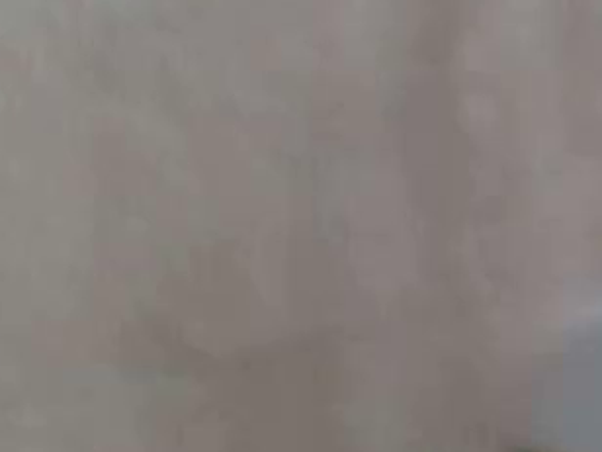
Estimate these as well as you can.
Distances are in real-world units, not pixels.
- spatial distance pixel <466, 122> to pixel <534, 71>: 0.058 m
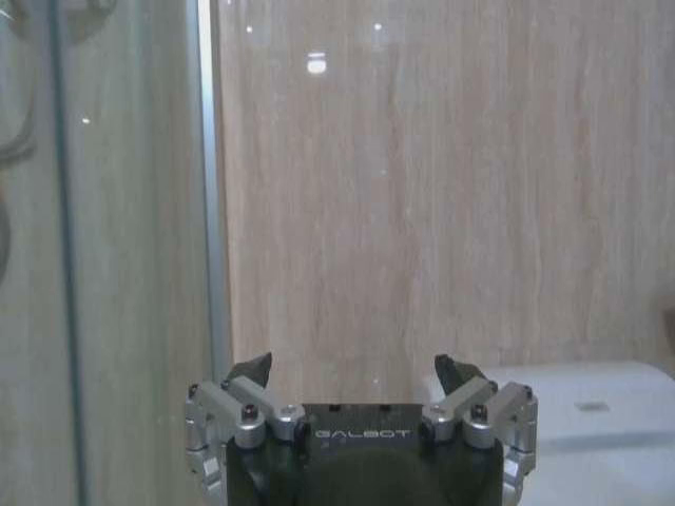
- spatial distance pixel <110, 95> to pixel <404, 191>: 0.618 m
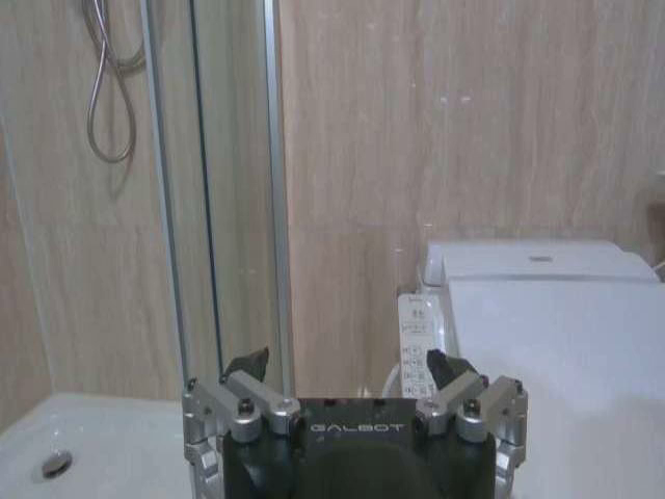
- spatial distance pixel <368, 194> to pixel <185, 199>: 0.530 m
